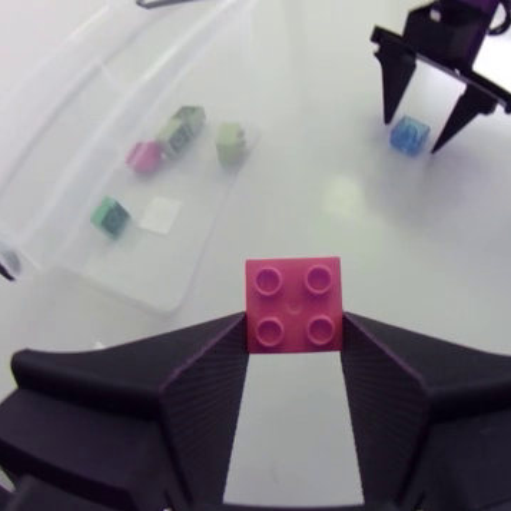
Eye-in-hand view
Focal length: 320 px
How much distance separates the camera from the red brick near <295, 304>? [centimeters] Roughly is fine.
Its depth is about 11 cm.
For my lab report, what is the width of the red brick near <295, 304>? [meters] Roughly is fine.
I'd estimate 0.03 m.
